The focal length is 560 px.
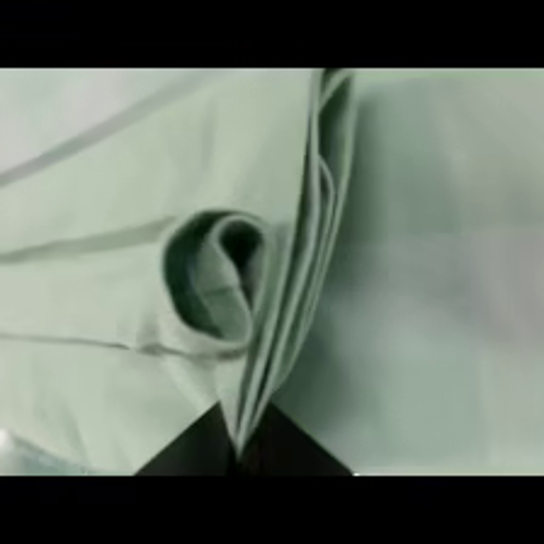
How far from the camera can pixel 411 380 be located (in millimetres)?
200

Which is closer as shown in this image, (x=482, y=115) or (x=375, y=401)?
(x=482, y=115)

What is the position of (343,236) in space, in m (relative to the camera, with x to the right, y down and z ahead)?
(0.038, -0.023, 0.198)

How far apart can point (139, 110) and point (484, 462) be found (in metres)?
0.189

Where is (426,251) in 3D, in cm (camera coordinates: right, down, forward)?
(6.2, -1.7, 18.2)

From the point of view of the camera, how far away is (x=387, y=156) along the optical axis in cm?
18.0

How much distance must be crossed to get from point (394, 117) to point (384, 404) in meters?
0.104

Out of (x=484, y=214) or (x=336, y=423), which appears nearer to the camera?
(x=484, y=214)

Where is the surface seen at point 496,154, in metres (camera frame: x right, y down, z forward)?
(0.072, -0.041, 0.155)

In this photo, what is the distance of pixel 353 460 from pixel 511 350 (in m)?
0.084

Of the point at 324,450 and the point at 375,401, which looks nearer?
the point at 324,450

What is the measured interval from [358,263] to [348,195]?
0.024 metres

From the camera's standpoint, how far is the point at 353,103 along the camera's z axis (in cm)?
18.0

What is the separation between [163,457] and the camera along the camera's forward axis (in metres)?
0.140

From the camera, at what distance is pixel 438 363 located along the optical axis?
0.190 meters

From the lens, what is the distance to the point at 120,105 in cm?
24.1

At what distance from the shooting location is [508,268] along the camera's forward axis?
161 millimetres

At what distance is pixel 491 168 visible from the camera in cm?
15.8

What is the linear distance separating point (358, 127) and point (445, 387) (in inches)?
3.64

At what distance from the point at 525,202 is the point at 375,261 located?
54mm

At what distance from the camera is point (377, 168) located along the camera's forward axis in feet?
0.602
